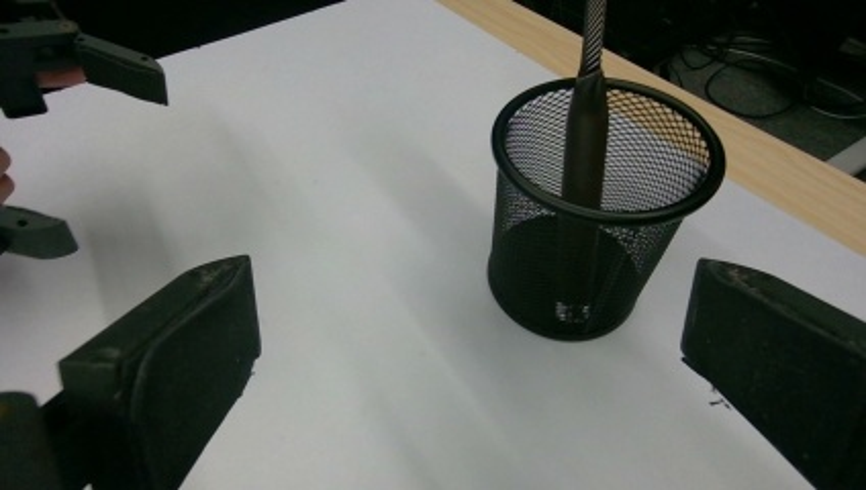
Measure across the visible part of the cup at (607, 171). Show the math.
Real size ≈ 12.3 cm
Endpoints: (602, 333), (611, 80)
Apparent size = √((611 − 602)² + (333 − 80)²) = 253 px
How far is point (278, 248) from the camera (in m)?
0.278
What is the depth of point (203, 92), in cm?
38.8
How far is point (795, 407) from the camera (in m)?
0.068
